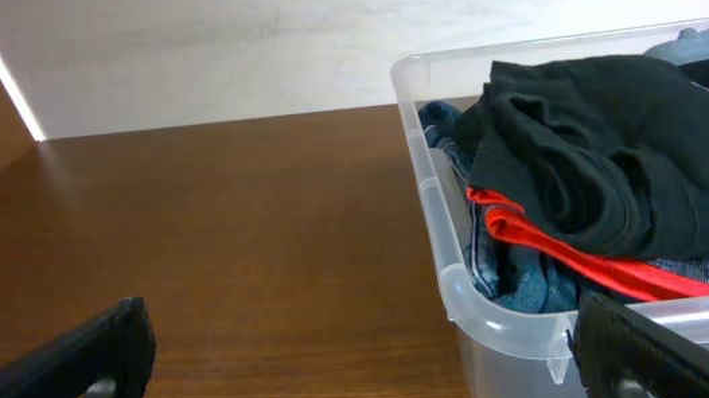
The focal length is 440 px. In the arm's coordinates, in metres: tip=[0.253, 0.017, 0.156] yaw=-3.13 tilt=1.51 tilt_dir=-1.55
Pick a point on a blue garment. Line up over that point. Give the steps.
Blue garment: at (522, 281)
Where the gripper would land: below the picture
Gap right in the picture ~ 0.063 m
Gap up in the picture ~ 0.080 m
Picture right, in the arm's axes = (cos(yaw), sin(yaw)) = (cos(-3.13), sin(-3.13)) = (-1.000, -0.012)
Picture up, in the arm's axes = (-sin(yaw), cos(yaw)) = (0.012, -1.000)
Move = gap right * picture right + gap up * picture up = 0.063 * (-1.000, -0.012) + 0.080 * (0.012, -1.000) = (-0.062, -0.081) m
New position = tip + move = (0.253, 0.017) + (-0.062, -0.081) = (0.191, -0.064) m
Distance to move = sqrt((-0.062)**2 + (-0.081)**2) = 0.102 m
Lined up to begin with (within 0.02 m)? 0.102 >= 0.02, so no
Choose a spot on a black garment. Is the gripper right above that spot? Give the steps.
Black garment: at (645, 171)
Where the gripper would land: below the picture
Gap right in the picture ~ 0.118 m
Gap up in the picture ~ 0.098 m
Picture right, in the arm's axes = (cos(yaw), sin(yaw)) = (cos(-3.13), sin(-3.13)) = (-1.000, -0.012)
Picture up, in the arm's axes = (-sin(yaw), cos(yaw)) = (0.012, -1.000)
Move = gap right * picture right + gap up * picture up = 0.118 * (-1.000, -0.012) + 0.098 * (0.012, -1.000) = (-0.117, -0.099) m
New position = tip + move = (0.253, 0.017) + (-0.117, -0.099) = (0.136, -0.082) m
Distance to move = sqrt((-0.117)**2 + (-0.099)**2) = 0.153 m
Lined up (within 0.02 m)? 0.153 >= 0.02, so no
